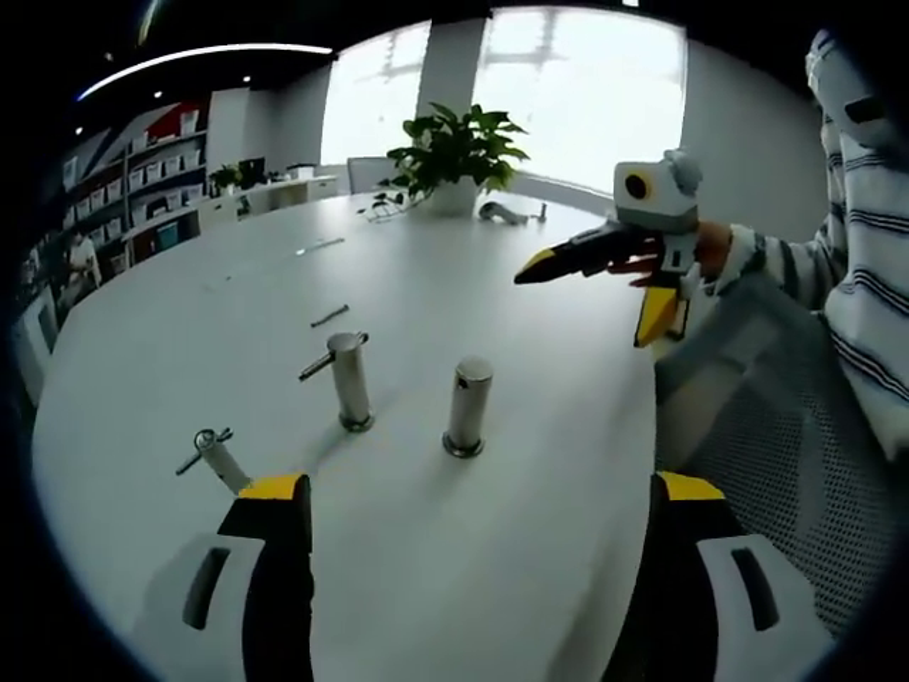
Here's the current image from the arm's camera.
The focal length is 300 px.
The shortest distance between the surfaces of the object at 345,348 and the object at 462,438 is 5 cm.
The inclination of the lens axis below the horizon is 34 deg.
